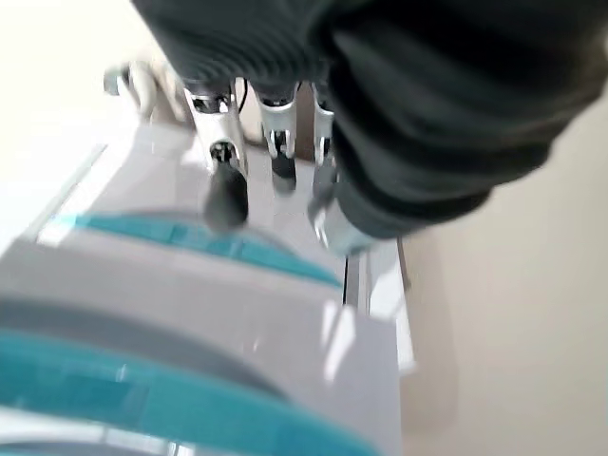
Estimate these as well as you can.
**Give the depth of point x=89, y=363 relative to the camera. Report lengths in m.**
In this image, the depth of point x=89, y=363 is roughly 0.151 metres.

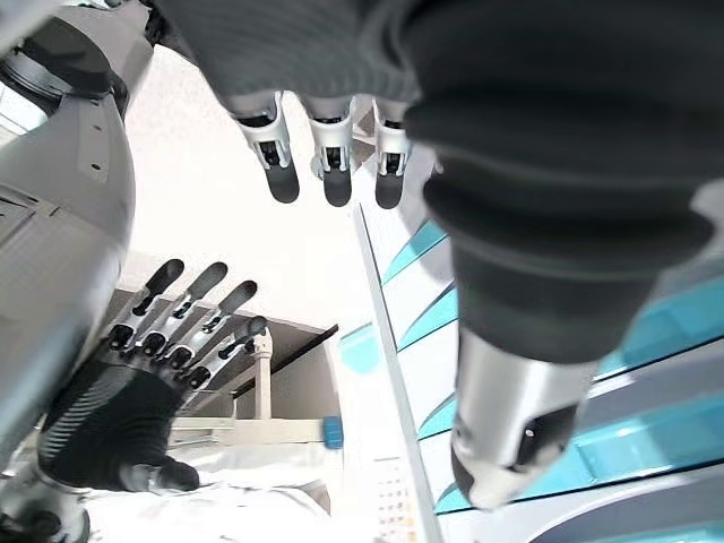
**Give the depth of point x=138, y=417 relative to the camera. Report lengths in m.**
In this image, the depth of point x=138, y=417 is roughly 0.184 metres.

